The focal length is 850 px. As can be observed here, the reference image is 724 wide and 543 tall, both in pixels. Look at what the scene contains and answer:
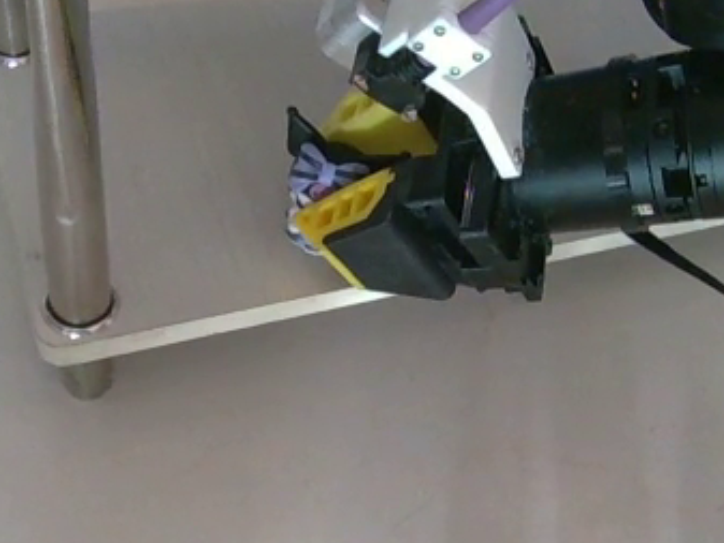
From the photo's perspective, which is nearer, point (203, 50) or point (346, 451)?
point (346, 451)

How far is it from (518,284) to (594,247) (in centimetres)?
13.4

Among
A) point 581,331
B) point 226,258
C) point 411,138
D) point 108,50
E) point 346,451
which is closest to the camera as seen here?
point 411,138

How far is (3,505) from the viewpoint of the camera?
1.140ft

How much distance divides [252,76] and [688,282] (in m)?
0.282

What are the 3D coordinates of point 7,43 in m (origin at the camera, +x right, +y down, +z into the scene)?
(-0.171, -0.110, 0.401)

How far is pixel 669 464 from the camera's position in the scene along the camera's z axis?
17.19 inches

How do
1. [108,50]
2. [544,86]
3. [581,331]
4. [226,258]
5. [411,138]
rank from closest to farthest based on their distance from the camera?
[544,86] < [411,138] < [226,258] < [108,50] < [581,331]

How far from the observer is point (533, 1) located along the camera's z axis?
533 millimetres

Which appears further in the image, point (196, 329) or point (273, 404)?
point (273, 404)

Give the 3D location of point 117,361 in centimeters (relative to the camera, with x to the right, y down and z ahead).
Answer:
(-11.8, 4.4, 39.9)

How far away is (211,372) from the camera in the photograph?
408 mm

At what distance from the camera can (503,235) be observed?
0.956 ft

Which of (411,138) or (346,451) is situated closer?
(411,138)

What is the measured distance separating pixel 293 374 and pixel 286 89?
0.147 metres

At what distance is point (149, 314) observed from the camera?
0.344m

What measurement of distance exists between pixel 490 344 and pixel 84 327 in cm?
21.9

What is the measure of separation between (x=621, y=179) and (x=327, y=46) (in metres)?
0.105

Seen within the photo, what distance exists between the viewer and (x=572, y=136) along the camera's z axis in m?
0.286

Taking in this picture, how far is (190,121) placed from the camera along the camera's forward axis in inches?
16.22

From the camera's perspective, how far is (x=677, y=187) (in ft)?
0.921

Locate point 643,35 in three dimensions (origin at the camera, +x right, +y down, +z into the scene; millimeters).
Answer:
(171, -143, 536)

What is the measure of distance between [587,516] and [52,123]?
0.305m
